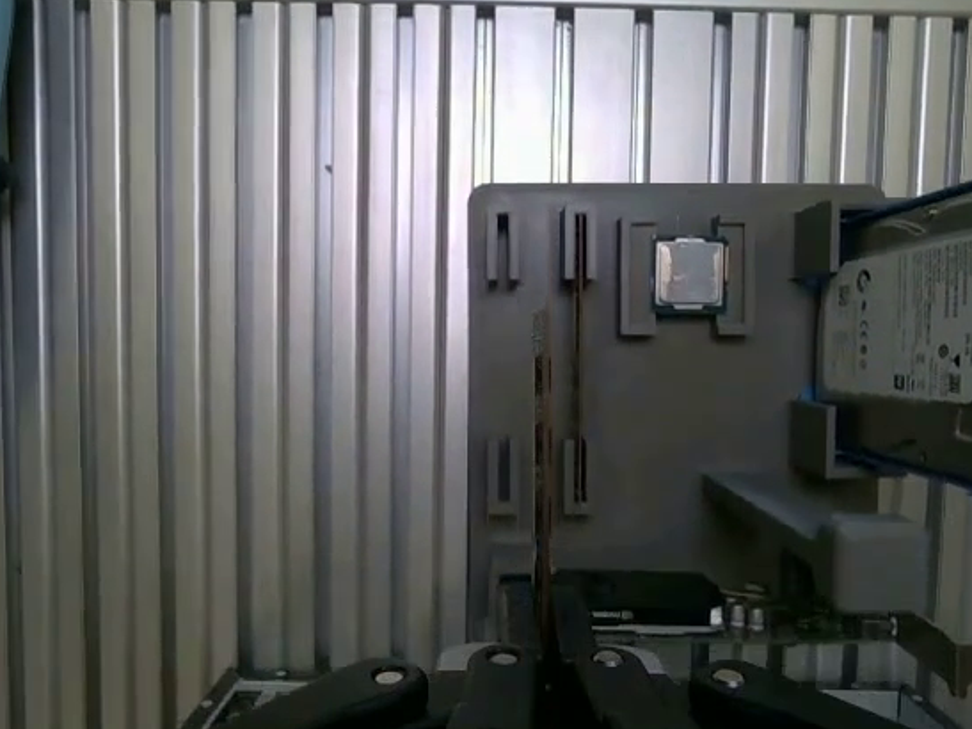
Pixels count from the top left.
Prompt: With respect to the gray tray near (667,438), is the hard drive on the right or the left as seen in the photo?
Response: right

Prompt: To get to the chip in this view, which way must the hard drive slide, left or right?
Response: left

Prompt: The direction from the hard drive to the gray tray near (667,438) in the image: down or up?
Response: down

Prompt: vertically in the picture, does the gray tray near (667,438) go down or up to reach the chip?
Response: up

Prompt: Is a gripper opening of 0.02 meters too small to fit around the chip? True or false?
Response: True

